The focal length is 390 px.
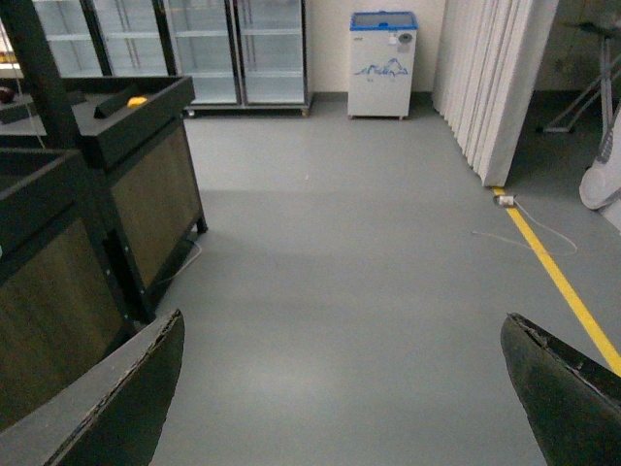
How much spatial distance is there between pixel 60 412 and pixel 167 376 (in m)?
0.03

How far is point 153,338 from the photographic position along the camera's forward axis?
84 mm

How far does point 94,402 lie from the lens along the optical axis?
0.218 ft

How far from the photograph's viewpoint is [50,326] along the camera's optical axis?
883 mm

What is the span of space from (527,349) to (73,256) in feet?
3.52

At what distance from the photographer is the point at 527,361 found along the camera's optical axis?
8.9 centimetres

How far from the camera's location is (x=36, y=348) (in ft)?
2.77

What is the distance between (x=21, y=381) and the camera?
0.81 m

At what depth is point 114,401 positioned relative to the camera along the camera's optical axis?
0.07 m

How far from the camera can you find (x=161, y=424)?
8.8cm

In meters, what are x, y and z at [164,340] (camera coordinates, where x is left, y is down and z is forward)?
(0.032, 0.023, 0.086)

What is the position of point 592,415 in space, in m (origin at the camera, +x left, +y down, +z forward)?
(-0.053, 0.033, 0.071)

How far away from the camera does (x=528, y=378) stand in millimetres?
88

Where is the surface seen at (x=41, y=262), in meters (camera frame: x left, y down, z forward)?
(0.602, 0.056, 0.856)
